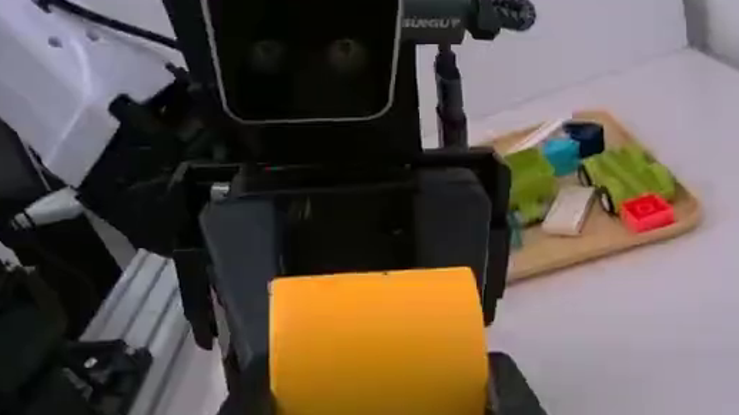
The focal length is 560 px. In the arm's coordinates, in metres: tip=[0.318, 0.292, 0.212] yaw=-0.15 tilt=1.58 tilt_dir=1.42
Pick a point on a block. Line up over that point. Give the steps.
Block: pixel (380, 362)
Where the gripper would land: (385, 387)
Gap right in the image: about 0.003 m
Gap up in the image: about -0.010 m, after correcting for the viewing angle (in raw pixels, the point is above the landing spot)
Image right, in the arm's axes = (cos(yaw), sin(yaw)) = (cos(-0.15), sin(-0.15)) = (0.989, -0.149)
Image up, in the arm's axes = (-sin(yaw), cos(yaw)) = (0.149, 0.989)
Move = gap right * image right + gap up * image up = 0.003 * (0.989, -0.149) + (-0.010) * (0.149, 0.989) = (0.001, -0.010) m
New position = tip + move = (0.318, 0.292) + (0.001, -0.010) = (0.319, 0.282) m
Length of the move = sqrt(0.001^2 + (-0.010)^2) = 0.010 m
Lined up before the move (within 0.02 m)? 0.010 < 0.02, so yes
